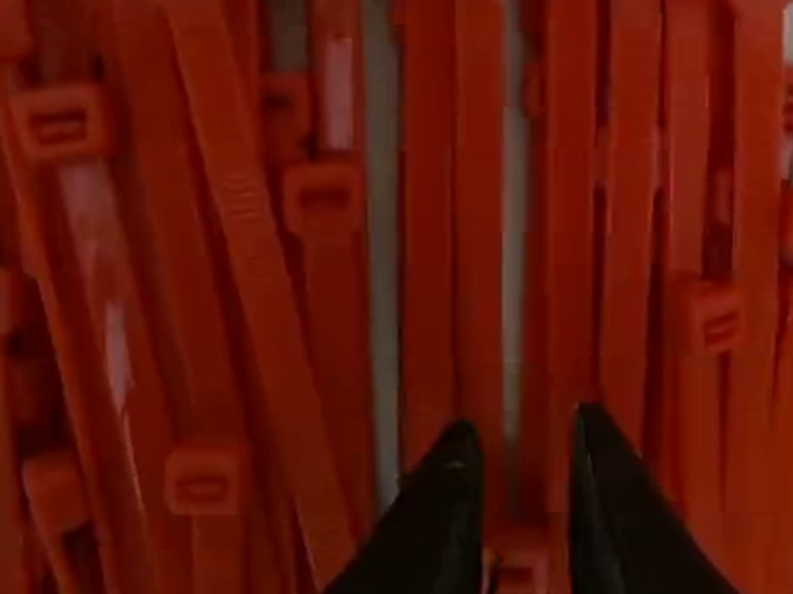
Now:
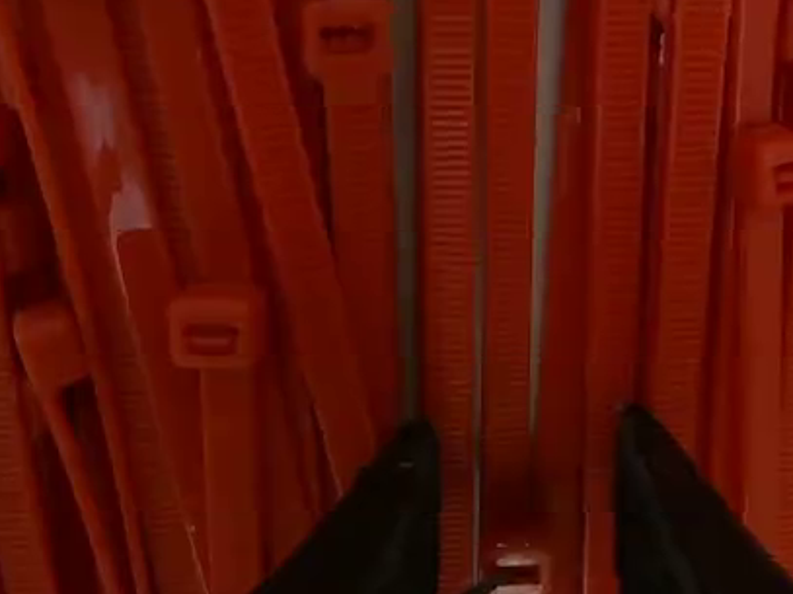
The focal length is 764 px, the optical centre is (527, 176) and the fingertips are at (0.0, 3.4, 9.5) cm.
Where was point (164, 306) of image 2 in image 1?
[162, 457]
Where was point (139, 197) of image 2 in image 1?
[142, 357]
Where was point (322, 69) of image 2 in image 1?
[302, 227]
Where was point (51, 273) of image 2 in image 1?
[60, 424]
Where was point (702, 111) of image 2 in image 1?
[640, 270]
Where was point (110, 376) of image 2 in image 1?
[110, 520]
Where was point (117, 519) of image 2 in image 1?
out of view
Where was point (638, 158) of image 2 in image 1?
[585, 312]
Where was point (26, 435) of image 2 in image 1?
[29, 578]
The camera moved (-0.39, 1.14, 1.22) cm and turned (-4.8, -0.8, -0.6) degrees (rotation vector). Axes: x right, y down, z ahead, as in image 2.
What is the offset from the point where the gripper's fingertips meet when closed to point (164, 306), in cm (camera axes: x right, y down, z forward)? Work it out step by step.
Match in image 1: (162, 457)
Lens distortion: small
Without the rotation = (162, 457) rotated by (4.8, 0.8, 0.6) degrees = (182, 381)
Shift in y = 381 - 306 = 75 px
Pixels from centre = 381 - 176 = 205 px
Depth = (focal length · move down - pixels from centre · move ahead) / shift = (764 · 1.14 - 205 · 1.22) / 75 = (870.96 - 250.1) / 75 = 620.86 / 75 = 8.3 cm
Right of the camera = (x - centre x) · depth / focal length = (164 - 527) · 8.3 / 764 = -3.9 cm
Down from the camera = (y - centre y) · depth / focal length = (306 - 176) · 8.3 / 764 = 1.4 cm
Offset = (right, down, depth) - fingertips = (-3.9, 1.4, 8.3) - (0.0, 3.4, 9.5) = (-3.9, -2.0, -1.2) cm
Between the fingers? no
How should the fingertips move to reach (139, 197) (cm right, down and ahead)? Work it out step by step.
Match in image 1: (142, 357)
Lens distortion: small
Without the rotation = (142, 357) rotated by (4.8, 0.8, 0.6) degrees = (160, 286)
Shift in y = 286 - 197 = 89 px
Pixels from centre = 286 - 176 = 110 px
Depth = (focal length · move down - pixels from centre · move ahead) / shift = (764 · 1.14 - 110 · 1.22) / 89 = (870.96 - 134.2) / 89 = 736.76 / 89 = 8.3 cm
Right of the camera = (x - centre x) · depth / focal length = (139 - 527) · 8.3 / 764 = -4.2 cm
Down from the camera = (y - centre y) · depth / focal length = (197 - 176) · 8.3 / 764 = 0.2 cm
Offset = (right, down, depth) - fingertips = (-4.2, 0.2, 8.3) - (0.0, 3.4, 9.5) = (-4.2, -3.2, -1.2) cm
Between the fingers? no
